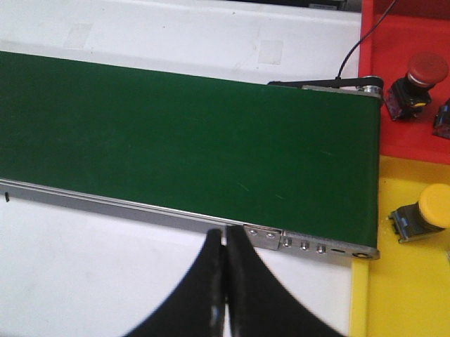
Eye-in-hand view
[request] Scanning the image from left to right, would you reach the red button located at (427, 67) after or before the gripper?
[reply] After
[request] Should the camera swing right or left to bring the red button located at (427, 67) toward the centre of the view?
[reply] Right
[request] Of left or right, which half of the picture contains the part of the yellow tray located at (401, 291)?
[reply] Right
